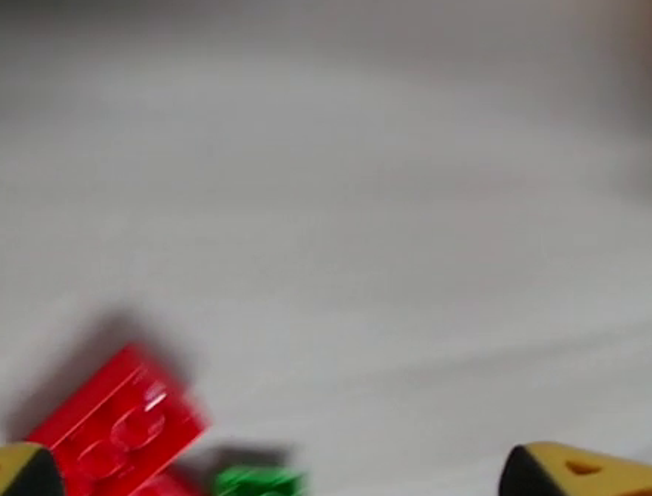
From the viewpoint of this photo, pixel 218,393 is 0.20 metres away.
Pixel 218,393 lies at a distance from the red brick near 117,441 of about 0.04 metres.
The estimated depth of the red brick near 117,441 from the camera is 0.17 metres.
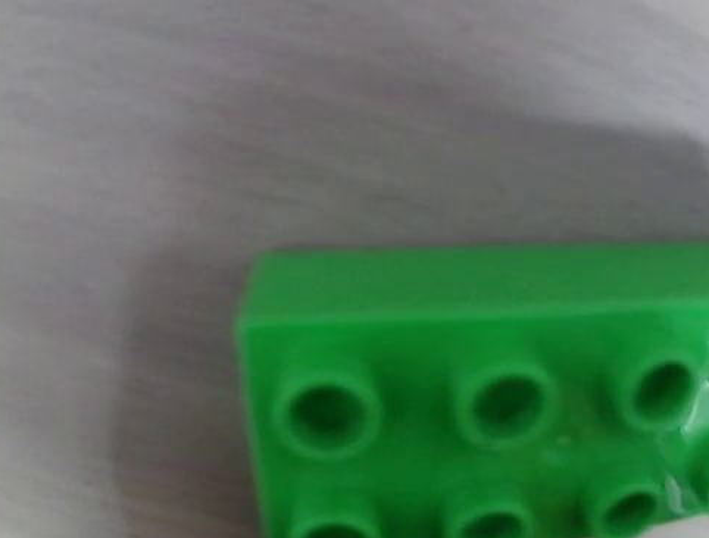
From the viewpoint of this photo, pixel 196,272 is 0.07 metres away.
Pixel 127,359 lies at a distance from the long green brick near 519,403 of about 0.05 metres.
The estimated depth of the long green brick near 519,403 from the camera is 0.06 metres.
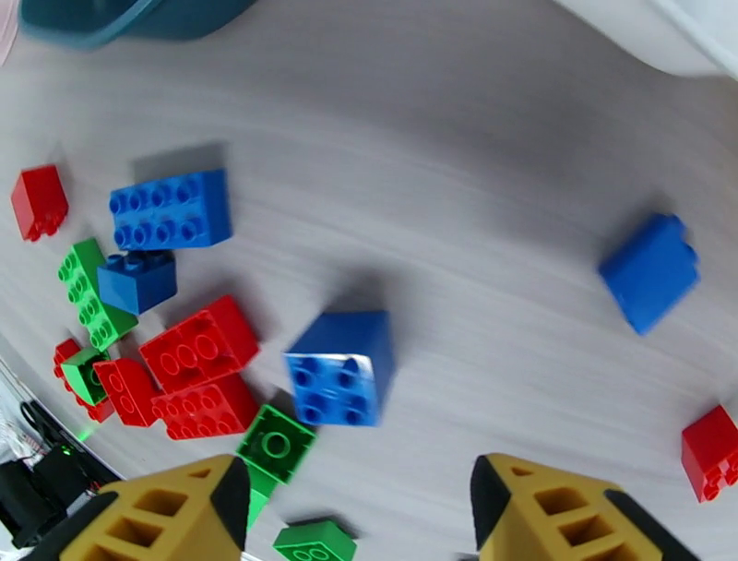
From the viewpoint of this photo, the square blue brick near 340,369 is 0.13 metres away.
Pixel 423,249 lies at a distance from the square blue brick near 340,369 of about 0.06 metres.
The estimated depth of pixel 482,535 from the camera is 0.08 metres.
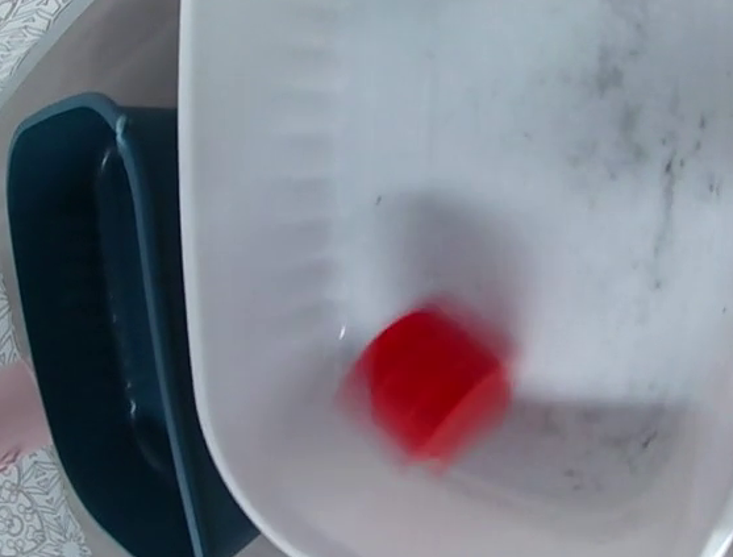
From the viewpoint of this photo, the white tray near 624,116 is 0.13 metres away.
The white tray near 624,116 lies at a distance from pixel 184,83 of about 0.12 metres.
The estimated depth of pixel 229,328 from the camera is 0.17 metres.
